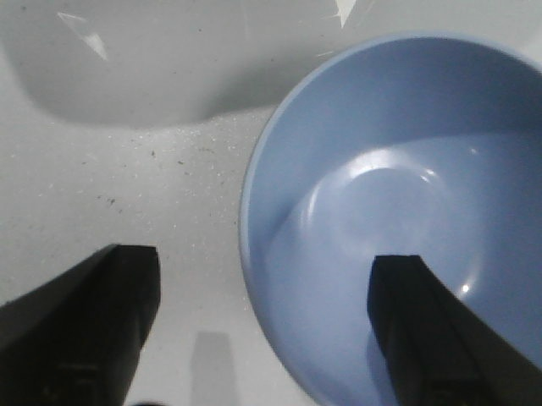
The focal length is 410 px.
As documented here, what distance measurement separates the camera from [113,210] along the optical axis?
0.644 feet

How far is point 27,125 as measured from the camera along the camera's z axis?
0.20 m

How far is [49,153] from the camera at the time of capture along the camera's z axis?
19.9 cm

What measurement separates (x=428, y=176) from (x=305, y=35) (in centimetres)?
9.5

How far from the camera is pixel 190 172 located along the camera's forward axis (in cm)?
20.1

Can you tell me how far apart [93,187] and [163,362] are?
0.09m

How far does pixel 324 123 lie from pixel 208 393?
130mm

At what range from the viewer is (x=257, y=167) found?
149 mm

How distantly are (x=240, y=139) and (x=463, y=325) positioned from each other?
143mm

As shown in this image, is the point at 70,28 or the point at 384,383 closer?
the point at 384,383

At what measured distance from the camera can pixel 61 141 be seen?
200mm

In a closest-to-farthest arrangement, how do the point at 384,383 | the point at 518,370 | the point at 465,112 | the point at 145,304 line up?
the point at 518,370 → the point at 145,304 → the point at 384,383 → the point at 465,112

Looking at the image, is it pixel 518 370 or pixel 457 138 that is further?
pixel 457 138

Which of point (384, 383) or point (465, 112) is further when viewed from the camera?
point (465, 112)

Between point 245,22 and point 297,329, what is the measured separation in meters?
0.15

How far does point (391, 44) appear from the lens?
0.16 m

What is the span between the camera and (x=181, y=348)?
0.19 meters

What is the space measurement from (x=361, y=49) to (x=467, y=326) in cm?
10.8

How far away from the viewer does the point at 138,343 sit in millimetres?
92

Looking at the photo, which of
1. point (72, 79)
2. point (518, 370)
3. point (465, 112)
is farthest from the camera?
point (72, 79)

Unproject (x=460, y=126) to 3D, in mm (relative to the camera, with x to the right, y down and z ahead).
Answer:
(85, -26, 189)

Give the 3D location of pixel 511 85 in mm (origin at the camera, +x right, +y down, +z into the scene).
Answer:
(95, -39, 166)

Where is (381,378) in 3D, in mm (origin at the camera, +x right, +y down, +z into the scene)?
(41, 72, 155)
